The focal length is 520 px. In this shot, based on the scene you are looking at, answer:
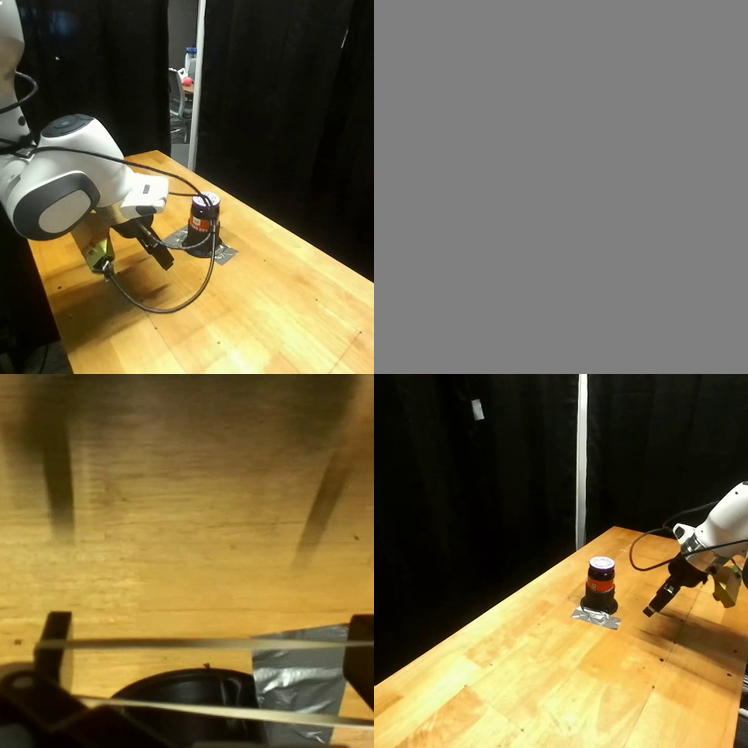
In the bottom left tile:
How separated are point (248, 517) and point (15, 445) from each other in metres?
0.089

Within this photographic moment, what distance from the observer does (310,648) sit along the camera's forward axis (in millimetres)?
256

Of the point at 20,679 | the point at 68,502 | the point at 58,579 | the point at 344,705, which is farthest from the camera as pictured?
the point at 344,705

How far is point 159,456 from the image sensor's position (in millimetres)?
175

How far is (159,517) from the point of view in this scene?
195mm

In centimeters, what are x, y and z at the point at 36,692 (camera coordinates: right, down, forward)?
(-3.2, 2.8, 10.8)

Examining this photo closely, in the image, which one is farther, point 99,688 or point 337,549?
point 99,688

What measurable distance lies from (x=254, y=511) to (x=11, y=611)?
0.112 meters

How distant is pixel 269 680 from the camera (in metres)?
0.276

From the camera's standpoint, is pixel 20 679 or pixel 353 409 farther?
pixel 353 409

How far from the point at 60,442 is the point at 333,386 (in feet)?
0.287

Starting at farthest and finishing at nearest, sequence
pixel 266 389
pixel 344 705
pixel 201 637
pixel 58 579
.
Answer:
pixel 344 705
pixel 201 637
pixel 58 579
pixel 266 389

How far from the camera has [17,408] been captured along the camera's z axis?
15.5 cm

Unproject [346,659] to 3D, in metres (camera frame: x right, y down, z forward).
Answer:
(0.049, 0.030, 0.169)

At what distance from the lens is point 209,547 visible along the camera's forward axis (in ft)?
0.688

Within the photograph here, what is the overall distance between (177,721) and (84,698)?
5.2cm

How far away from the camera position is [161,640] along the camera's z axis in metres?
0.242

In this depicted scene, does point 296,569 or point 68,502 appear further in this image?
point 296,569

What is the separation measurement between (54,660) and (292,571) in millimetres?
129

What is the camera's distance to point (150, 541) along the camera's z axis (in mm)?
203

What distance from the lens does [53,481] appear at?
176mm

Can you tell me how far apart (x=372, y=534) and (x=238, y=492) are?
0.061 meters

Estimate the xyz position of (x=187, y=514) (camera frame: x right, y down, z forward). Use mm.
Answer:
(0, -17, 196)
